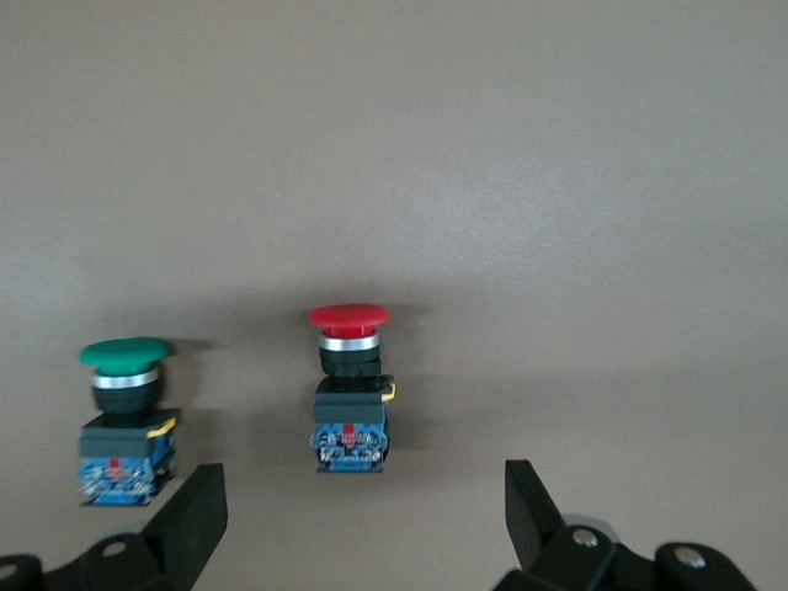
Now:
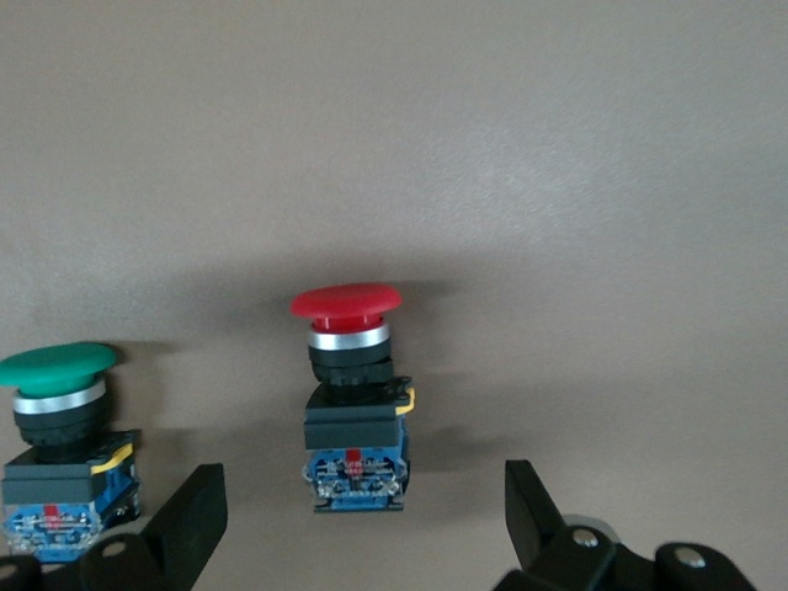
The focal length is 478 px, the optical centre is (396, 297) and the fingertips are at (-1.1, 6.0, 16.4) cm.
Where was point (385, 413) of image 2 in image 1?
[374, 398]
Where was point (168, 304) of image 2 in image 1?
[208, 312]
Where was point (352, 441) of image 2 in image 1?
[348, 418]
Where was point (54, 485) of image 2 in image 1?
[119, 444]
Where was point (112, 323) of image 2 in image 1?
[164, 324]
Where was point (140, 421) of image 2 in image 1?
[181, 402]
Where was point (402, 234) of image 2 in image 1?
[393, 268]
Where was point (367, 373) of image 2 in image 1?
[362, 369]
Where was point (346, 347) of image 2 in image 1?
[347, 349]
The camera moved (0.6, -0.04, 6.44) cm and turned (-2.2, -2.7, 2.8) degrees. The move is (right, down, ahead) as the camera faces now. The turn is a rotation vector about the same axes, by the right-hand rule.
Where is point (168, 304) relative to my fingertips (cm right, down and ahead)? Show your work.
Same point in image 1: (208, 312)
Lens distortion: small
Without the rotation = (208, 312) rotated by (2.2, 2.7, -2.8) degrees = (234, 302)
Parallax in x = 234 - 168 = 66 px
Pixels from centre = 234 - 396 = -162 px
Depth = (focal length · move right - pixels from centre · move ahead) / parallax = (478 · 0.6 - (-162) · 6.44) / 66 = (286.8 - (-1043.28)) / 66 = 1330.08 / 66 = 20.2 cm
Right of the camera = (x - centre x) · depth / focal length = (168 - 396) · 20.2 / 478 = -9.6 cm
Down from the camera = (y - centre y) · depth / focal length = (304 - 297) · 20.2 / 478 = 0.3 cm
Offset = (right, down, depth) - fingertips = (-9.6, 0.3, 20.2) - (-1.1, 6.0, 16.4) = (-8.5, -5.7, 3.8) cm
Would the fingertips close on that exact spot? no
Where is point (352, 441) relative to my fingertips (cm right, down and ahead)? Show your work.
Same point in image 1: (348, 418)
Lens distortion: small
Without the rotation = (348, 418) rotated by (2.2, 2.7, -2.8) degrees = (376, 400)
Parallax in y = 400 - 441 = -41 px
Pixels from centre = 400 - 297 = 103 px
Depth = (focal length · move down - pixels from centre · move ahead) / parallax = (478 · (-0.04) - 103 · 6.44) / (-41) = (-19.12 - 663.32) / (-41) = -682.44 / (-41) = 16.6 cm
Right of the camera = (x - centre x) · depth / focal length = (352 - 396) · 16.6 / 478 = -1.5 cm
Down from the camera = (y - centre y) · depth / focal length = (441 - 297) · 16.6 / 478 = 5.0 cm
Offset = (right, down, depth) - fingertips = (-1.5, 5.0, 16.6) - (-1.1, 6.0, 16.4) = (-0.4, -1.0, 0.2) cm
Would the fingertips close on that exact spot? yes
